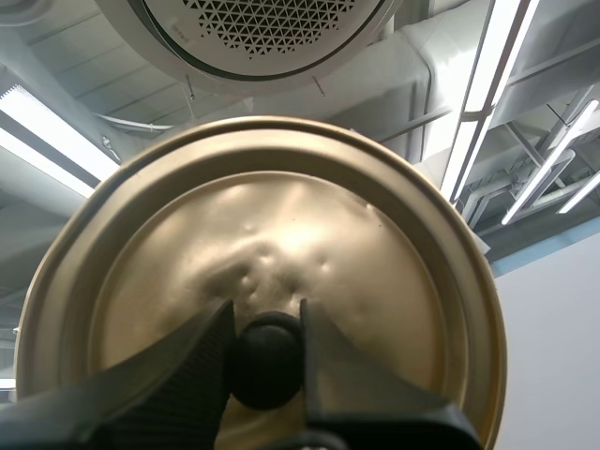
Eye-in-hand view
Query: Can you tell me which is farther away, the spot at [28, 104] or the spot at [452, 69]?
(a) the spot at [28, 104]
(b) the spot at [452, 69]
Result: (b)
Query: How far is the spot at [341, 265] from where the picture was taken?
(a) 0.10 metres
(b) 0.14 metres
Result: (b)
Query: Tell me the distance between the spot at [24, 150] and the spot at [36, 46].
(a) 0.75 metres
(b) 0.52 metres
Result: (b)
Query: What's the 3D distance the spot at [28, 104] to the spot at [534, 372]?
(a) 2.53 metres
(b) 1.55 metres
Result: (b)
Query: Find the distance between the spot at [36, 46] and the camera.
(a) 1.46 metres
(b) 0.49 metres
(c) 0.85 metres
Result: (a)
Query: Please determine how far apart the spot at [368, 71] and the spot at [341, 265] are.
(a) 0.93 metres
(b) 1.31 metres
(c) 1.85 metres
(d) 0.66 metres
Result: (c)
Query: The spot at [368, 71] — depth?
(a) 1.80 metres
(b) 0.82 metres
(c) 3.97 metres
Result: (a)
